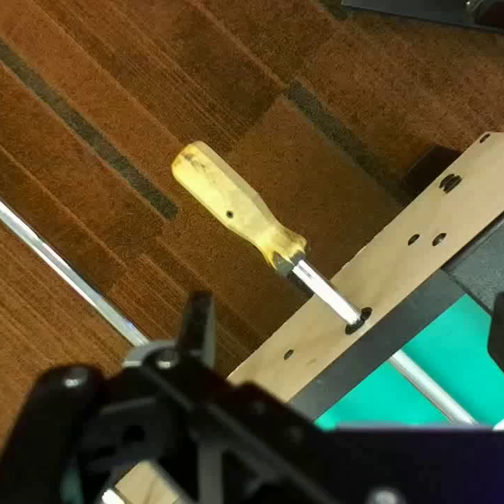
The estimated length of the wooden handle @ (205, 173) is 12.4 cm.
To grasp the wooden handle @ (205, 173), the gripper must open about 3.6 cm.
